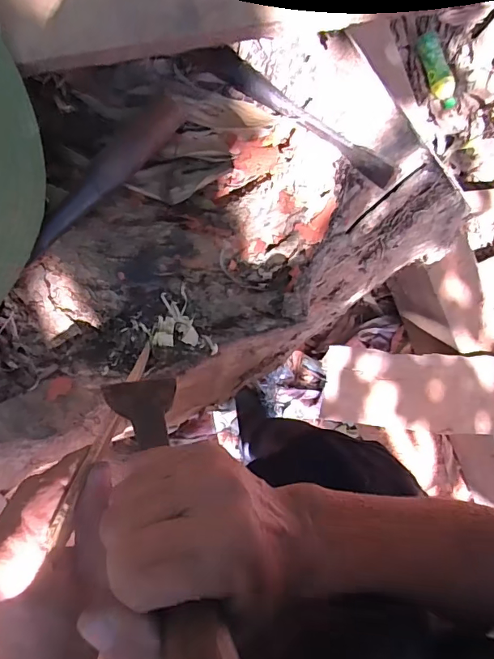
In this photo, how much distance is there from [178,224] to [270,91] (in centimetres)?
17.1

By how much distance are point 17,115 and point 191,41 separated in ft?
0.503

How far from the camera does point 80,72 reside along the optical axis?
467 mm

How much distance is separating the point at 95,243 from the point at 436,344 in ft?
3.262

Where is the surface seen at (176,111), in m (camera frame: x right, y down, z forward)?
(-0.073, -0.226, 0.467)

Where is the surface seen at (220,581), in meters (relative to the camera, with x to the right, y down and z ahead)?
(-0.010, 0.094, 0.169)

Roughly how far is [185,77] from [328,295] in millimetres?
318

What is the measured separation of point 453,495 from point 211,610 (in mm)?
1251

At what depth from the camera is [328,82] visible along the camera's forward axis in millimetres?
484

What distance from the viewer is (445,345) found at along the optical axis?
44.79 inches

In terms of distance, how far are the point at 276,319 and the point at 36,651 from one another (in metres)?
0.313

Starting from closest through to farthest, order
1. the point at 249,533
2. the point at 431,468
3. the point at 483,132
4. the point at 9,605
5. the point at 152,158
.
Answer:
the point at 249,533 < the point at 9,605 < the point at 152,158 < the point at 431,468 < the point at 483,132

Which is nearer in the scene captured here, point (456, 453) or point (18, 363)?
point (18, 363)

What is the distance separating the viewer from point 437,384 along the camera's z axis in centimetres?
105.3

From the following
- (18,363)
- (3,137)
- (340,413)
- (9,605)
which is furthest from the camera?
(340,413)

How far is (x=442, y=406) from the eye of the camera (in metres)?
1.077

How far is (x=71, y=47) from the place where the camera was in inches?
14.19

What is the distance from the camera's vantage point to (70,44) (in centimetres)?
36.0

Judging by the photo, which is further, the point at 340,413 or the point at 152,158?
the point at 340,413

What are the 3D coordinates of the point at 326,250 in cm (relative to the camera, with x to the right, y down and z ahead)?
(8.6, -8.5, 48.8)

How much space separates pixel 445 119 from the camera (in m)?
1.327

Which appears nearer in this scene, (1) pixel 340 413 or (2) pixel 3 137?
(2) pixel 3 137

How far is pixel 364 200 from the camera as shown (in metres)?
0.501
